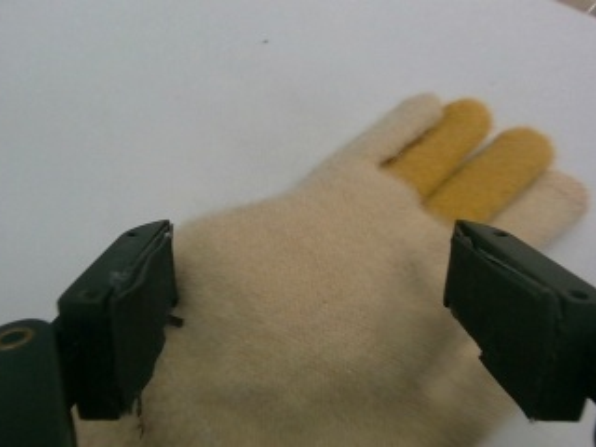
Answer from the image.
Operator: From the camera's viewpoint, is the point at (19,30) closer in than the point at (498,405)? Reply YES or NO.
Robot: NO.
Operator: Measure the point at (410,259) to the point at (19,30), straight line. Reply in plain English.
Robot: Straight line: 20.5cm.
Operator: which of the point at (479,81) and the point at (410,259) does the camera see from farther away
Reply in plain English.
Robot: That's the point at (479,81).
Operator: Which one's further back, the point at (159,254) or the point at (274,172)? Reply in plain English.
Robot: That's the point at (274,172).
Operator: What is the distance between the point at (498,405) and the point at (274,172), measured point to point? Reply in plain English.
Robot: roughly 10.3cm
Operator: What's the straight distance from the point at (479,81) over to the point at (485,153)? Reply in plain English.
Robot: It comes to 5.0cm.
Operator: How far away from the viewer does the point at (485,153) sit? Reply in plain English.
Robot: About 16.0cm from the camera.
